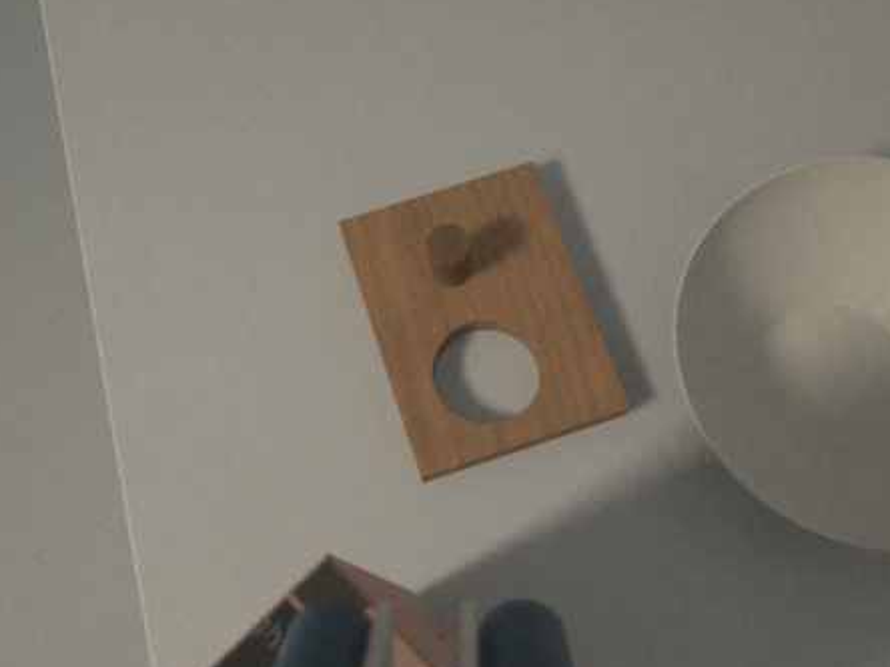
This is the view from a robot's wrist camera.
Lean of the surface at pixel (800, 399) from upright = 90°
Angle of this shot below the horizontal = 70°
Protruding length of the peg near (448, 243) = 2 cm
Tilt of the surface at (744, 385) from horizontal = 37°
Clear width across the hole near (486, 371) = 4 cm
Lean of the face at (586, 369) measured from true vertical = 90°
